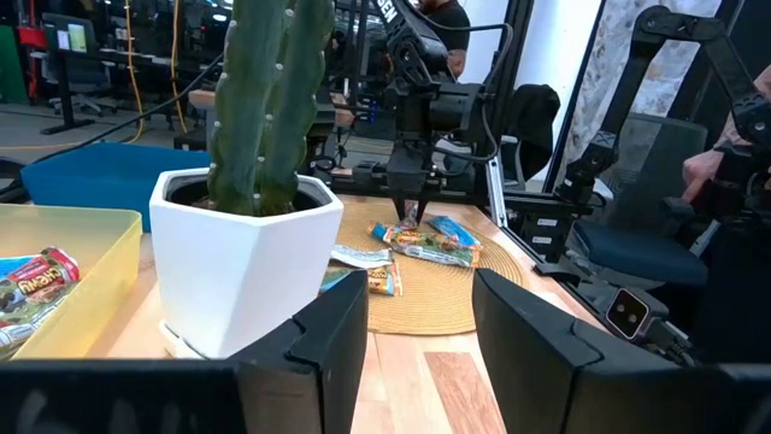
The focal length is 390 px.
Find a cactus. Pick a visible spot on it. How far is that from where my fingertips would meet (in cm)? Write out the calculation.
Where the fingertips would meet: pixel (424, 288), depth ≈ 11.0 cm
Cactus: pixel (280, 29), depth ≈ 24.3 cm
Ahead = object depth − fingertip depth = 24.3 − 11.0 = 13.3 cm
Right of the fingertips ≈ -7.8 cm
Down from the fingertips ≈ -13.9 cm
Distance = √(ahead² + right² + down²) = √(13.3² + (-7.8)² + (-13.9)²) = 20.8 cm
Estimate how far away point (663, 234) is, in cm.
207.5
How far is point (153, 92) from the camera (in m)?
3.629
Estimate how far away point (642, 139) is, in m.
2.160
